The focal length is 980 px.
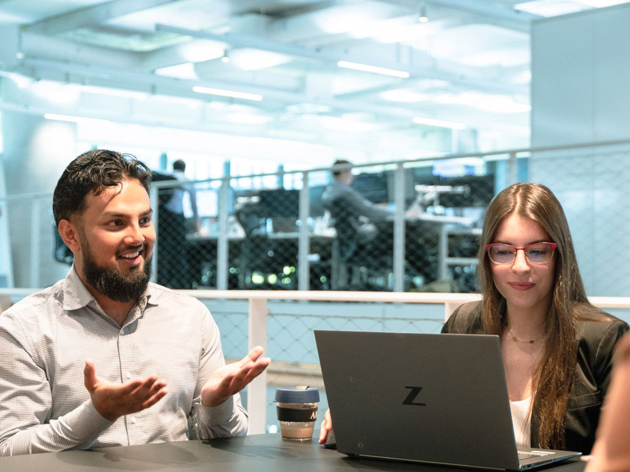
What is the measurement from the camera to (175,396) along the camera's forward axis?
218cm

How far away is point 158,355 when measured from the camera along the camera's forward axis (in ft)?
7.25

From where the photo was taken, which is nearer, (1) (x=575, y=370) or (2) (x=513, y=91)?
(1) (x=575, y=370)

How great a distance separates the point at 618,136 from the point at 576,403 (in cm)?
532

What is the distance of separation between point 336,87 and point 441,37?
280 centimetres

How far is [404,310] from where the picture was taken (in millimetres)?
6113

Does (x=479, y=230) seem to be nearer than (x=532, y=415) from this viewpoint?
No

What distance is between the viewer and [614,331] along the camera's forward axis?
2049 mm

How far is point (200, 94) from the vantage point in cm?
1291

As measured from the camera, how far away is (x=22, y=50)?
33.2ft

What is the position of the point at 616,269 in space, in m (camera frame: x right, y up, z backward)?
(1.98, -0.22, -6.43)

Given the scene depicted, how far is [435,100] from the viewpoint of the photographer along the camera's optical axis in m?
14.2

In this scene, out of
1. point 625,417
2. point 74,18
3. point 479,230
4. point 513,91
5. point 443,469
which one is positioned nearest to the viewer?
point 625,417

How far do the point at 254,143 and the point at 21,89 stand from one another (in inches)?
215

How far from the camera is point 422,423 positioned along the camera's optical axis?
1.53m

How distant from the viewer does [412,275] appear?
643cm

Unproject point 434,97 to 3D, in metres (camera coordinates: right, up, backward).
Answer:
(1.70, 1.97, -13.96)

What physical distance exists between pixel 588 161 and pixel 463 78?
4776 mm

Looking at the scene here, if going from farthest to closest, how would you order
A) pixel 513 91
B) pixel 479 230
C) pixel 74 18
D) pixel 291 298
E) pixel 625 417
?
pixel 513 91 → pixel 74 18 → pixel 479 230 → pixel 291 298 → pixel 625 417

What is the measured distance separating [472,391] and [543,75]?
252 inches

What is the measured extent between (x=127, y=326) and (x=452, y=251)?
14.3 ft

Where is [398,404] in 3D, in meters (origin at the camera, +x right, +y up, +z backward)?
(0.13, -0.27, -1.55)

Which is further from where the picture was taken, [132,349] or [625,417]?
[132,349]
